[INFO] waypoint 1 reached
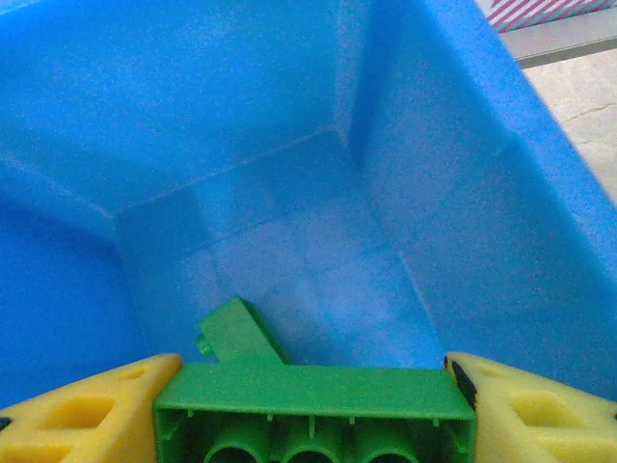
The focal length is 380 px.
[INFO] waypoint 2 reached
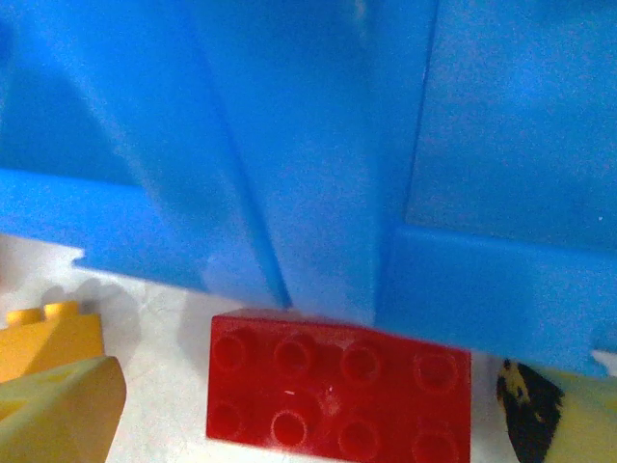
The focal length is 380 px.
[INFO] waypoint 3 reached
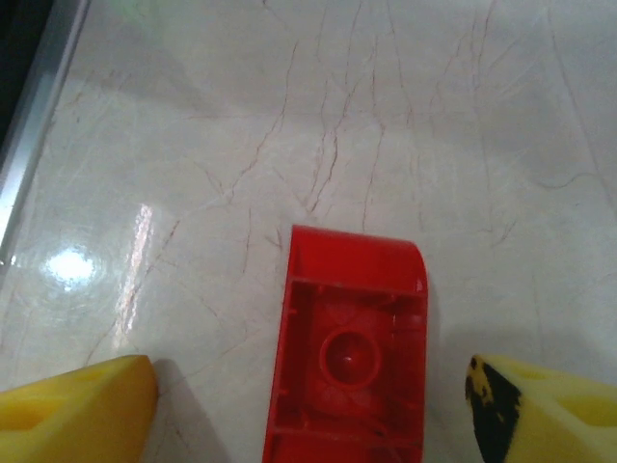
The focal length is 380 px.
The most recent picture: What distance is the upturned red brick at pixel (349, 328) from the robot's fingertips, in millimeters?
about 18 millimetres
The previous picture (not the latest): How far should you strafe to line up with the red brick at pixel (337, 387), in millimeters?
right: 7 millimetres
